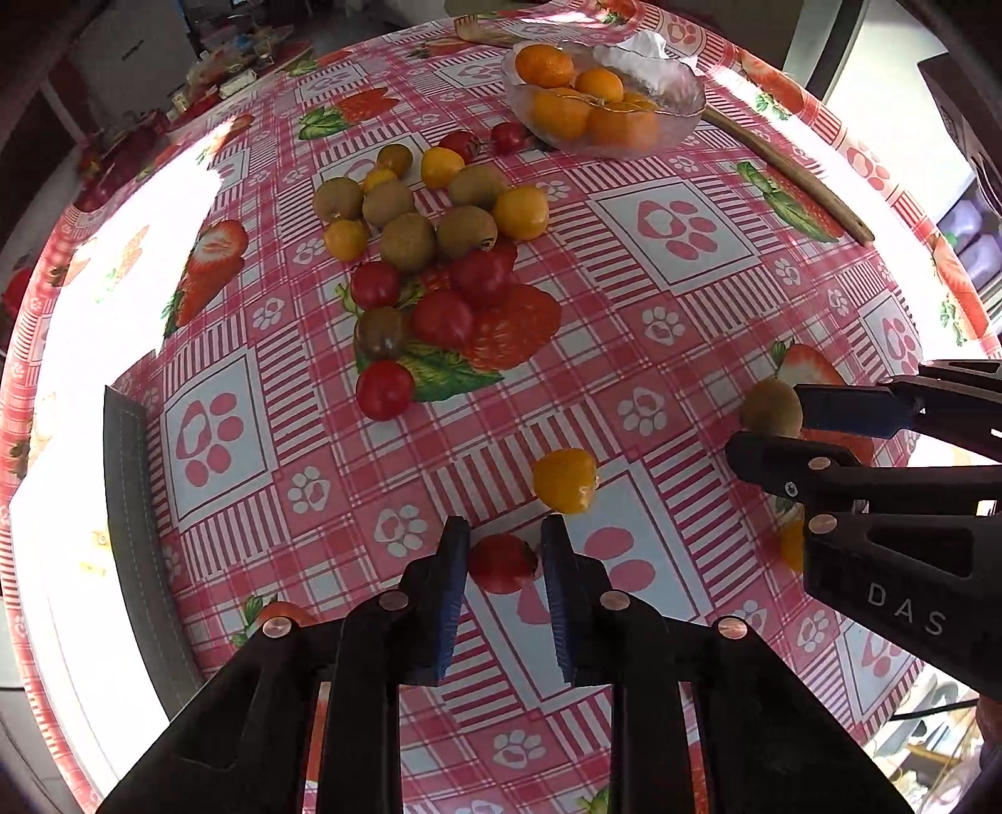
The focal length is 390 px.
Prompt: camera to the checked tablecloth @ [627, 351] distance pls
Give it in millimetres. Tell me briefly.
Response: The distance between the lens and the checked tablecloth @ [627, 351] is 144 mm.

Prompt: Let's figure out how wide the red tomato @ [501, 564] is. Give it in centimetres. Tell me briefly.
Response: The physical width of the red tomato @ [501, 564] comes out to 2.0 cm.

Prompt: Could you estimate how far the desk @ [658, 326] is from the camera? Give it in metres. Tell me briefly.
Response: From where the picture was taken, the desk @ [658, 326] is about 0.147 m away.

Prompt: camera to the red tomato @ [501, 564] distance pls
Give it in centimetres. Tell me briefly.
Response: The range from the camera to the red tomato @ [501, 564] is 11.0 cm.

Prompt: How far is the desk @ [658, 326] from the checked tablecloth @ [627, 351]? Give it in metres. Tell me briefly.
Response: distance from the desk @ [658, 326] to the checked tablecloth @ [627, 351] is roughly 0.020 m

